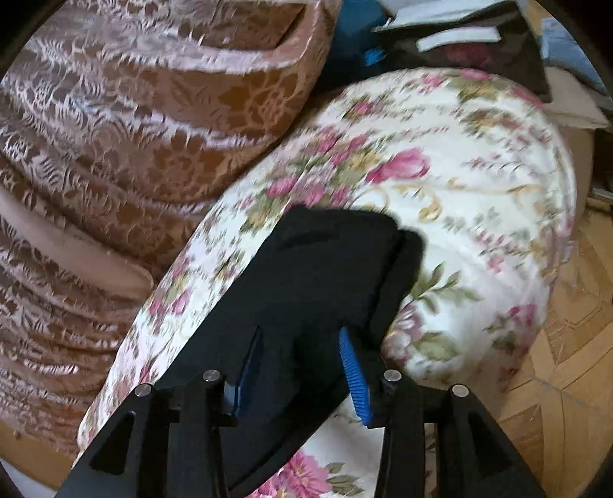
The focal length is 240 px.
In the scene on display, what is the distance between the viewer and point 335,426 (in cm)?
10.7

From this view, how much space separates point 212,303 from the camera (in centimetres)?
28.8

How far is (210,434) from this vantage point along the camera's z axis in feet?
0.164

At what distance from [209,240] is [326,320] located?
1.183ft

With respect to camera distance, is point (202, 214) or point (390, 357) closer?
point (390, 357)

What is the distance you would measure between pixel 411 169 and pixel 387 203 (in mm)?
48

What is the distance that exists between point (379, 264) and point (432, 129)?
7.23 inches

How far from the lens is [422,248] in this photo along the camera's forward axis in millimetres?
134

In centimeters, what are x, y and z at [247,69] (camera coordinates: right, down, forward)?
(-9.5, -34.5, 29.7)

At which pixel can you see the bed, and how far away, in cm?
(478,161), 13.9 cm

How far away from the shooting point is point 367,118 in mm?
308

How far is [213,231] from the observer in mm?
436

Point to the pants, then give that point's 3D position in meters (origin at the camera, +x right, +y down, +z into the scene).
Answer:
(329,261), at (0.018, -0.004, 0.159)

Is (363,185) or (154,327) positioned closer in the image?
(363,185)

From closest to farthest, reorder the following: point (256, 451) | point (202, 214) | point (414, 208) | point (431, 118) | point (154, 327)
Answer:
point (256, 451), point (414, 208), point (431, 118), point (154, 327), point (202, 214)

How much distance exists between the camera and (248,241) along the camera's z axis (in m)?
0.322

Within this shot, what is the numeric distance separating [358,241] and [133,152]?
0.517m

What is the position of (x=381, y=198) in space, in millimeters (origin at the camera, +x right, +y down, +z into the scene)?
(67, -58, 186)

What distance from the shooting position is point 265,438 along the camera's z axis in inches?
4.67
